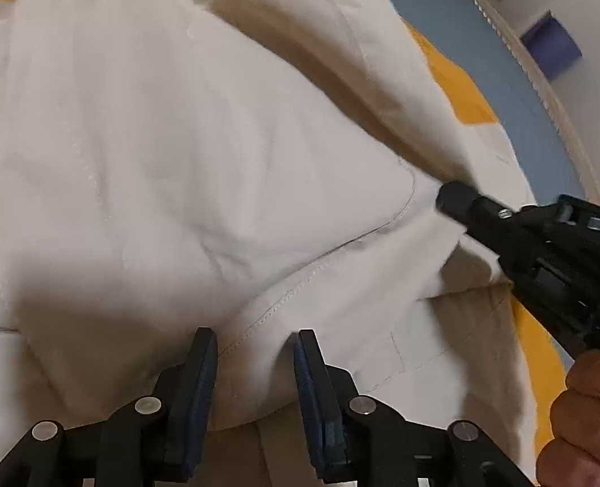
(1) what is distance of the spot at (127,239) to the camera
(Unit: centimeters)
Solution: The spot at (127,239) sits about 10.7 centimeters away.
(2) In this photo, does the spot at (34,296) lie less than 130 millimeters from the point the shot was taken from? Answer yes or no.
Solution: Yes
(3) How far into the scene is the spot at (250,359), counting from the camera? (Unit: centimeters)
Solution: Somewhere near 11.3 centimeters.
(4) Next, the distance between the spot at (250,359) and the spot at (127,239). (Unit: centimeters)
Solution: I'd say 5.9 centimeters.
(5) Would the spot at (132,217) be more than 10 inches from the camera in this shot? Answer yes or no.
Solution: No
